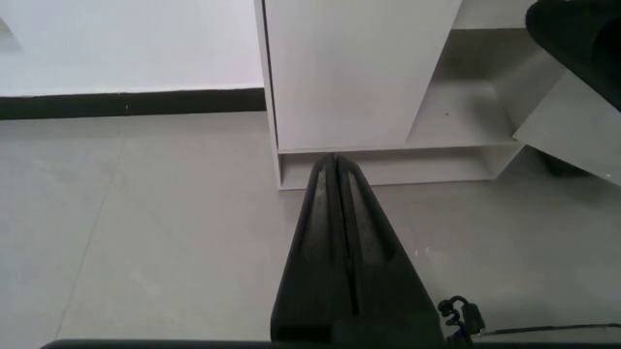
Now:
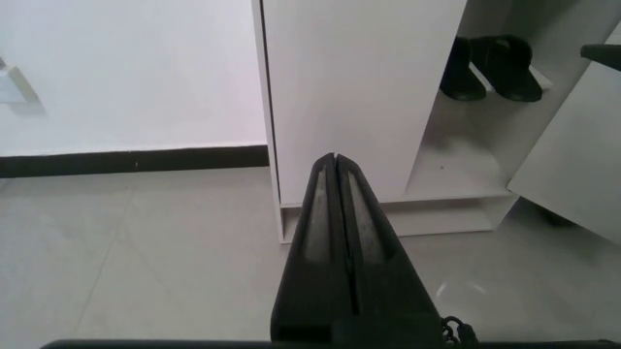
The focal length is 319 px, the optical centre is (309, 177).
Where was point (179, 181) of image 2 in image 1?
[172, 126]
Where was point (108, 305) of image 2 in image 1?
[108, 249]
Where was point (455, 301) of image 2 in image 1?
[450, 248]
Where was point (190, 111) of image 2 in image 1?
[180, 50]
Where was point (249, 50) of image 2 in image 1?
out of view
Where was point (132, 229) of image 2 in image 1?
[127, 174]
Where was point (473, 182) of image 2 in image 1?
[478, 129]
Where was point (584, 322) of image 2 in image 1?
[573, 268]
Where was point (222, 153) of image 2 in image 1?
[217, 97]
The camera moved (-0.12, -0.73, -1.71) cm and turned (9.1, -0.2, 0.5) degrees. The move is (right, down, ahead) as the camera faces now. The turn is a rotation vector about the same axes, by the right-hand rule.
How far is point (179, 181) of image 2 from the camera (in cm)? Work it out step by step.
Same point in image 1: (172, 126)
Lens distortion: small
Without the rotation = (172, 126) rotated by (-9.1, 0.2, -0.5) degrees = (175, 178)
Disparity in x = 175 - 179 = -4 px, too small to triangulate
Depth by eye: about 71.3 cm
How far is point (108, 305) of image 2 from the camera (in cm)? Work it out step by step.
Same point in image 1: (108, 249)
Lens distortion: small
Without the rotation = (108, 249) rotated by (-9.1, 0.2, -0.5) degrees = (100, 306)
Disparity in x = 100 - 108 = -8 px, too small to triangulate
Depth by eye: about 52.5 cm
